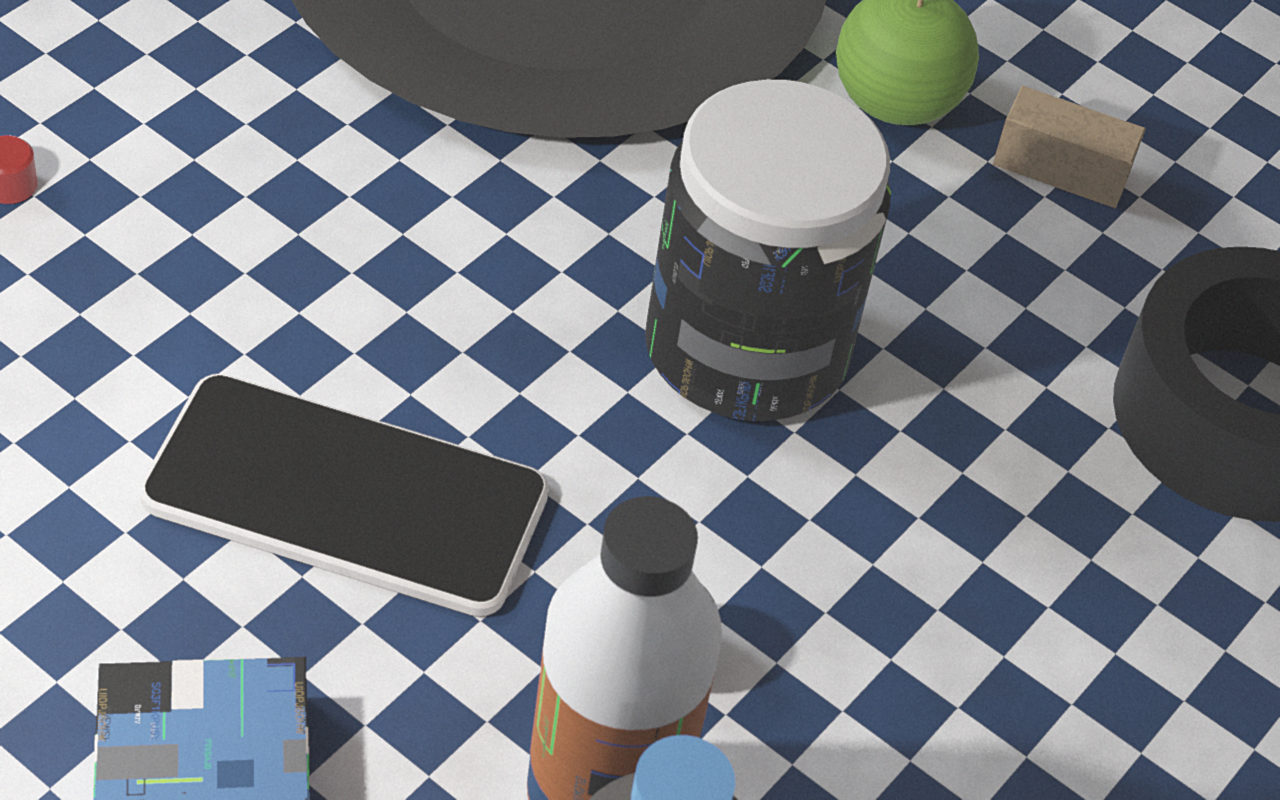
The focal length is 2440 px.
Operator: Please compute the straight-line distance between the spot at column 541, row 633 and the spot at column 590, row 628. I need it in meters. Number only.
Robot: 0.163
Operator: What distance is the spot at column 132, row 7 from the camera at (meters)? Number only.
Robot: 1.144
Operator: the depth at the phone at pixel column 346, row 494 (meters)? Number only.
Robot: 0.967
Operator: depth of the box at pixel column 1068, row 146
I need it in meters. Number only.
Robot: 1.109
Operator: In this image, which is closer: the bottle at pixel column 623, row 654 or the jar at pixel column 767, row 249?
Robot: bottle
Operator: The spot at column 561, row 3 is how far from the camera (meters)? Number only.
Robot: 1.170
